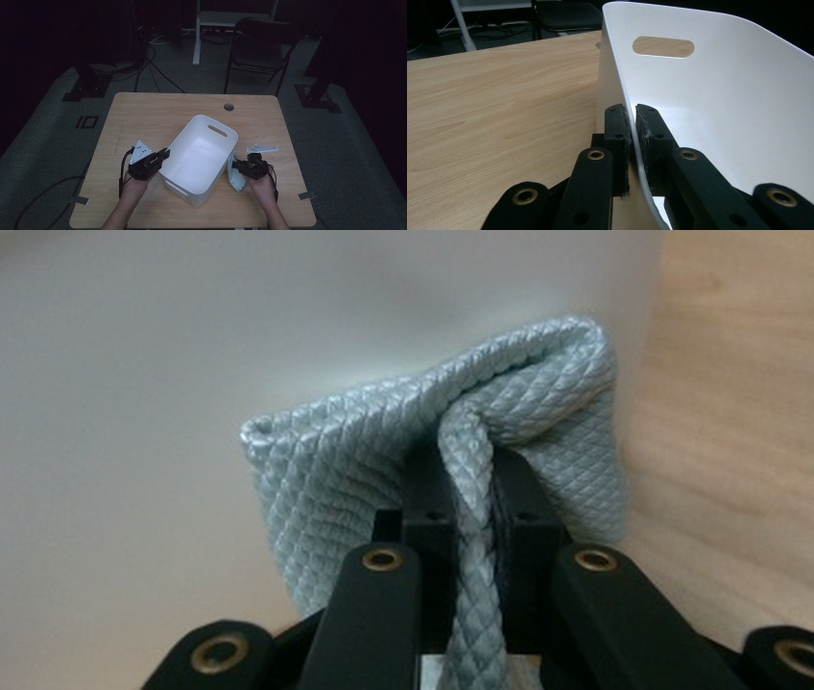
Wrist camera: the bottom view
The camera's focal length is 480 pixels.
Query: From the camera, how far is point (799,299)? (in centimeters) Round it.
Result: Approximately 18 cm.
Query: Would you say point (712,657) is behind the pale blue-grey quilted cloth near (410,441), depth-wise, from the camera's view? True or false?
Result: false
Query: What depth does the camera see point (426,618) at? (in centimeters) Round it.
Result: That's 8 cm.
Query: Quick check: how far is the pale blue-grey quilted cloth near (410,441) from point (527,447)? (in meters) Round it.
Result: That's roughly 0.03 m.
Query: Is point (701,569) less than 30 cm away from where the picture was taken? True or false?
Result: true
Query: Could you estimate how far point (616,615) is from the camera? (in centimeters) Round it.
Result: Close to 6 cm.
